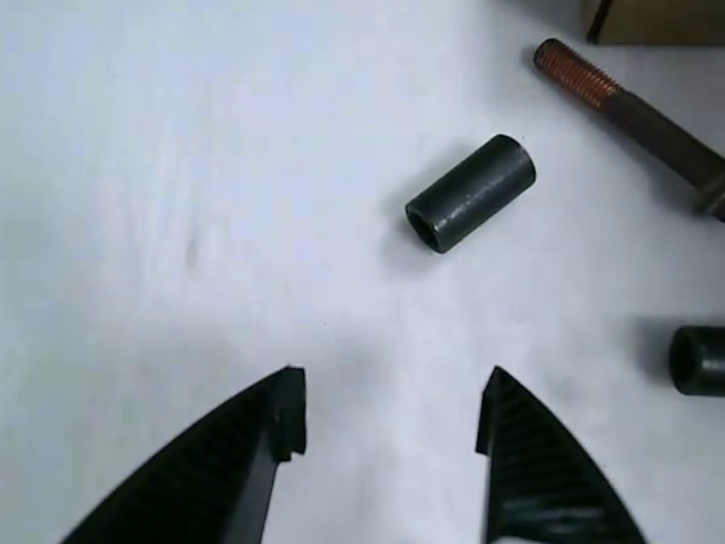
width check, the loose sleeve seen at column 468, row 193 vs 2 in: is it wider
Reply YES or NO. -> NO
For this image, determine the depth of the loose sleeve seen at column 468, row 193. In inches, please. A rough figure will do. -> 6 in
